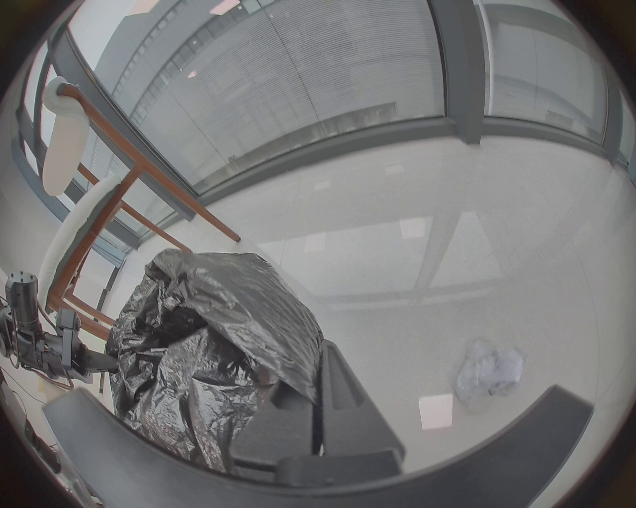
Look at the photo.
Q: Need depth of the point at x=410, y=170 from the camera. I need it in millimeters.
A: Depth: 455 mm.
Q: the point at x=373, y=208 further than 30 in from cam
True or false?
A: False
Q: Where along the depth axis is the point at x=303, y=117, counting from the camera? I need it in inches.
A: The depth is 23.2 in.
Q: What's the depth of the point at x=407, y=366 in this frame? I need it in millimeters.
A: Depth: 231 mm.
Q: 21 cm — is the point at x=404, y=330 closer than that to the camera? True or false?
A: False
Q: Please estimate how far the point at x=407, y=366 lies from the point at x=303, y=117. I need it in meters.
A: Looks like 0.851 m.
